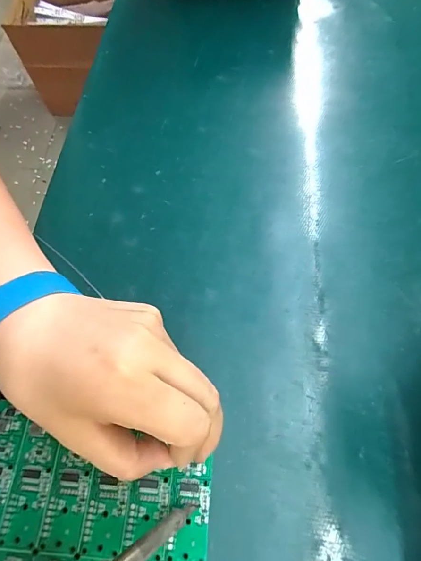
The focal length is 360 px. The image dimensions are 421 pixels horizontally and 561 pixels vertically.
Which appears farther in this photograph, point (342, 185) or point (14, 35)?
point (14, 35)

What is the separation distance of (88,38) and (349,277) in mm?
1093

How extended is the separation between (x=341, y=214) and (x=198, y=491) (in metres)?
0.206

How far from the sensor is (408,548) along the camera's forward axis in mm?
194

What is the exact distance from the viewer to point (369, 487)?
205 millimetres

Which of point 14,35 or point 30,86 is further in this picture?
point 30,86

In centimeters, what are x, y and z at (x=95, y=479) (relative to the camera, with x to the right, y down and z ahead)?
(-6.2, 10.6, 20.3)

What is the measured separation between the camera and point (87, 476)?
0.669 feet

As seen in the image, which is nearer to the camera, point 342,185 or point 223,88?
point 342,185

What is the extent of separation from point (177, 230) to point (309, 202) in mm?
105

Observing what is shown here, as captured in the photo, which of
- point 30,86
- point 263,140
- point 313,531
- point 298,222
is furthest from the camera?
point 30,86

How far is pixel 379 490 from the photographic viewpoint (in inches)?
8.04

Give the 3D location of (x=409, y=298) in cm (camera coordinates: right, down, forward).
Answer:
(13.4, 1.1, 24.3)

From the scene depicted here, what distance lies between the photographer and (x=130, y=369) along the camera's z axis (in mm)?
149

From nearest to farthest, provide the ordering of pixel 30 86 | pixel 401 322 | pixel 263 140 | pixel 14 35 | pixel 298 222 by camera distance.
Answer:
pixel 401 322 < pixel 298 222 < pixel 263 140 < pixel 14 35 < pixel 30 86

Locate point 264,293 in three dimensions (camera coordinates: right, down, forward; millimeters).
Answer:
(37, 8, 250)

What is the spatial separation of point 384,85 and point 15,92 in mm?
1442

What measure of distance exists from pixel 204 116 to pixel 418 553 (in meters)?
0.332

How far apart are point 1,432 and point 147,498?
0.303ft

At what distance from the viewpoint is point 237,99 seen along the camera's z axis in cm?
32.8

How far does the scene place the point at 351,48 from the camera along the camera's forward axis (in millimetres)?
341

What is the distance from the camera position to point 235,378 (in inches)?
9.07

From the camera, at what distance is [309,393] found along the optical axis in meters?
0.226
